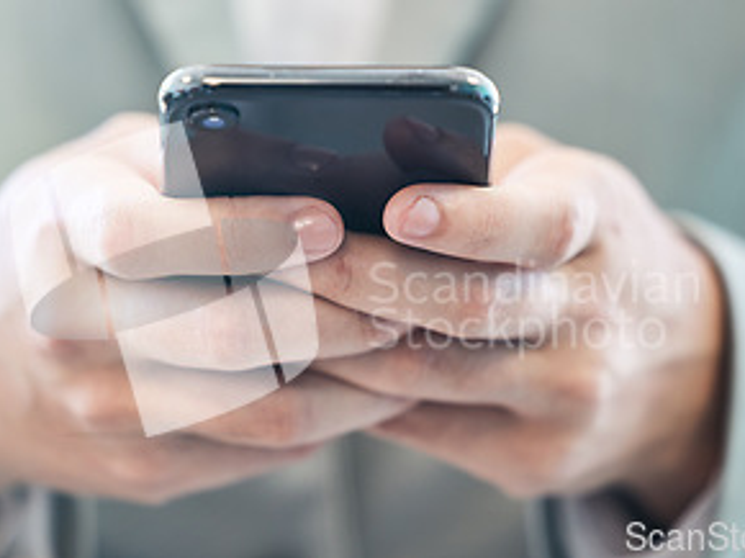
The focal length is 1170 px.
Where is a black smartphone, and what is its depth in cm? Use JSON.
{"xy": [324, 132], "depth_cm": 26.1}
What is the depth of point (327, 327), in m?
0.278
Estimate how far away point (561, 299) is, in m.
0.294
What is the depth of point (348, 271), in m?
0.271
